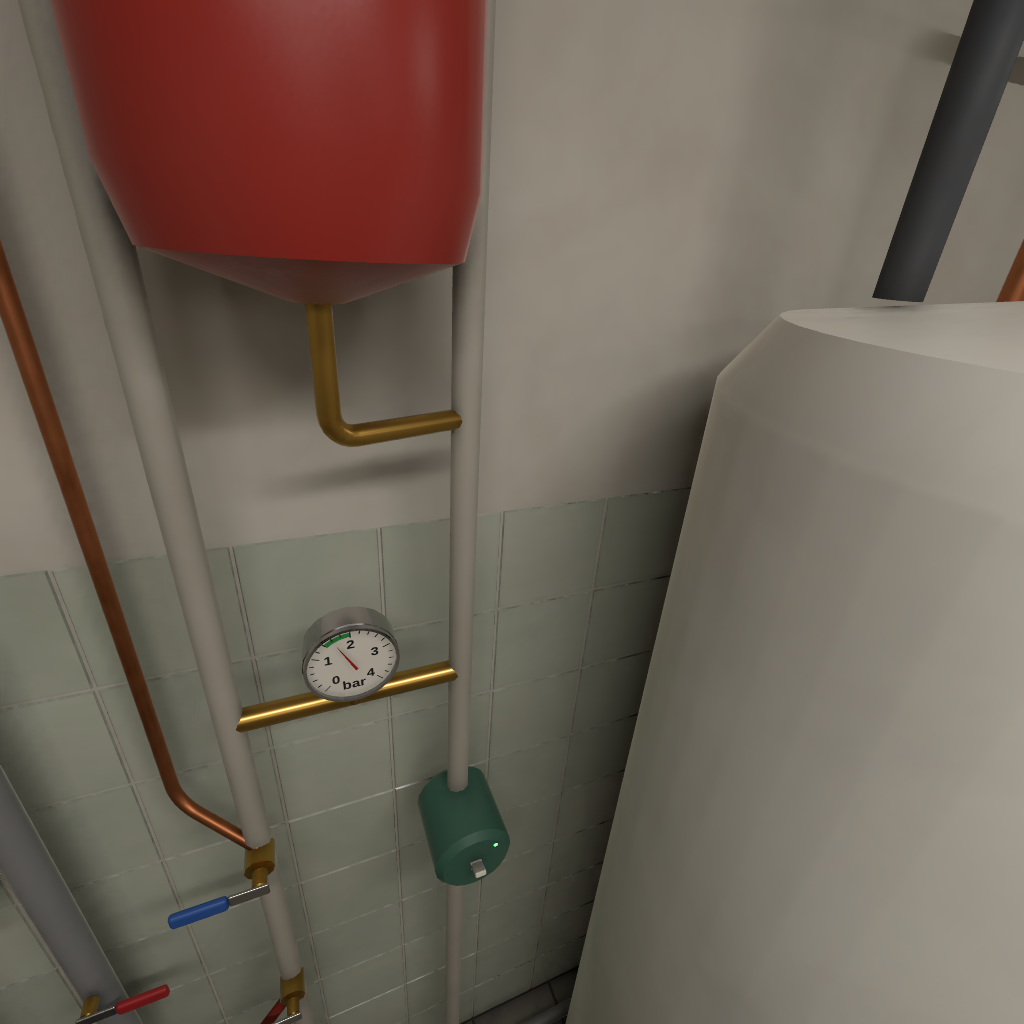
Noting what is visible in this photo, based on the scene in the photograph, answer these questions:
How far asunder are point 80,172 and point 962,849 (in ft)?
2.163

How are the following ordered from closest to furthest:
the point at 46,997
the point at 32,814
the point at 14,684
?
the point at 14,684, the point at 32,814, the point at 46,997

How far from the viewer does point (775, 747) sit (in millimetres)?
403

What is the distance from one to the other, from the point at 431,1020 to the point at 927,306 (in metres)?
1.592

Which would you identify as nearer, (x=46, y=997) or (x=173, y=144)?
(x=173, y=144)

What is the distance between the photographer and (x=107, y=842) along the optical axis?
0.647m

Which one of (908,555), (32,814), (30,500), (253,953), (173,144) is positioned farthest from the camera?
(253,953)

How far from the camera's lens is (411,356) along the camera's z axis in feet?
1.741

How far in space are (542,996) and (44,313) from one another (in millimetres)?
1671

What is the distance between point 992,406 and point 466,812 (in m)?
0.662

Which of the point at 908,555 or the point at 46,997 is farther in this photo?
the point at 46,997

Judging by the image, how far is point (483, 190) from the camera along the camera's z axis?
0.394 metres

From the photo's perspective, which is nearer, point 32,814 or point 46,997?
point 32,814

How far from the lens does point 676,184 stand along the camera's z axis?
21.90 inches

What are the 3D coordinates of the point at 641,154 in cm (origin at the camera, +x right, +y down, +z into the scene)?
(12.9, -35.6, 52.9)

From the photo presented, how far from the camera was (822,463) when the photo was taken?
337 mm

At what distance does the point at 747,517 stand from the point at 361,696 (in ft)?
1.309

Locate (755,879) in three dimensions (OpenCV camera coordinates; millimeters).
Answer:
(204, 308, 446)

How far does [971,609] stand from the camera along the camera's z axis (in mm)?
283

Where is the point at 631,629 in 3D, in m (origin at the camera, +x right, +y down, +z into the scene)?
(0.190, 0.187, 0.848)

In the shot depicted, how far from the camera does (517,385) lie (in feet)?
1.930

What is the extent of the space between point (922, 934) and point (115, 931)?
0.928 meters

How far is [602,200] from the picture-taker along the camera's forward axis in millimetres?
534
